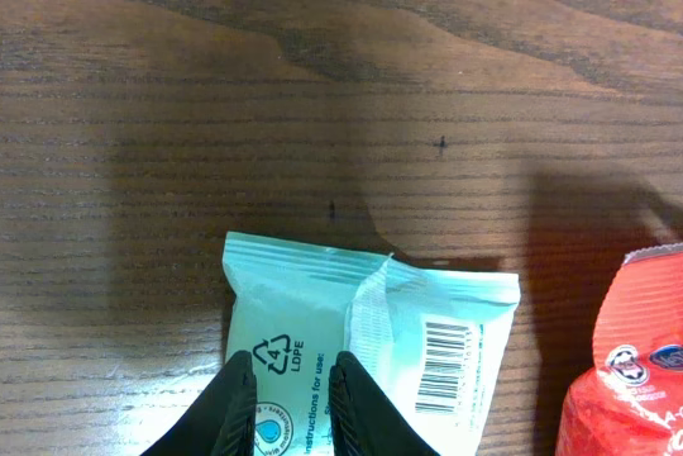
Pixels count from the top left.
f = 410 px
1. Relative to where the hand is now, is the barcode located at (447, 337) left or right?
right
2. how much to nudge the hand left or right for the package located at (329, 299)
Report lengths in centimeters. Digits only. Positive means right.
+1
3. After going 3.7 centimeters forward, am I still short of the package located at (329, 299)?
no
